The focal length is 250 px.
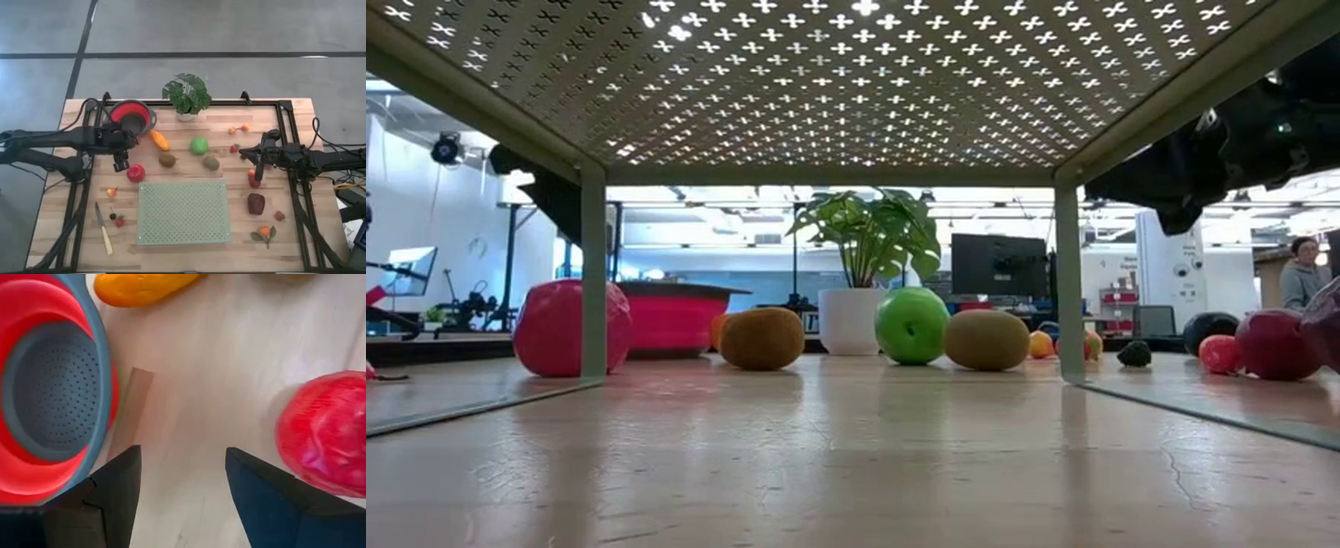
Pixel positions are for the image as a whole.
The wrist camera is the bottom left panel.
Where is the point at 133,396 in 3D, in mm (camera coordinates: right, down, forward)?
(-47, -13, 230)

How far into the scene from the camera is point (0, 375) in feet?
0.796

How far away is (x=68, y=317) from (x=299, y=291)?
7.71 inches

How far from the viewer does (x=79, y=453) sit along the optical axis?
0.747 ft

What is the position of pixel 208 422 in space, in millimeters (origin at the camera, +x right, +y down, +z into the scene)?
(21, 10, 216)

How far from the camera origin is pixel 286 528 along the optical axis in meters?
0.066

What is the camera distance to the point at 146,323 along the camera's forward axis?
0.225 metres

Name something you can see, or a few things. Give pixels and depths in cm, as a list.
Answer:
- apple (348, 444): 13.3 cm

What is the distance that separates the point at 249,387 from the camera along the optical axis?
209mm

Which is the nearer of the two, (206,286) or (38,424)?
(206,286)

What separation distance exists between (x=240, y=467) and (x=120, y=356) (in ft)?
0.580

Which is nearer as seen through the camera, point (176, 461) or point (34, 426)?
point (176, 461)

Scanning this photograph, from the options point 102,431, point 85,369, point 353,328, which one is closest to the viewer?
point 102,431

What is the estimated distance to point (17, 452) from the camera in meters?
0.235

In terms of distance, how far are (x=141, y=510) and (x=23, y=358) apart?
0.655ft

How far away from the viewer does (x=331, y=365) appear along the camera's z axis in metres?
0.197

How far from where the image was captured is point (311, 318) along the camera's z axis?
0.199 metres

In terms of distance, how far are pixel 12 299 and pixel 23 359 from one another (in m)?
0.066
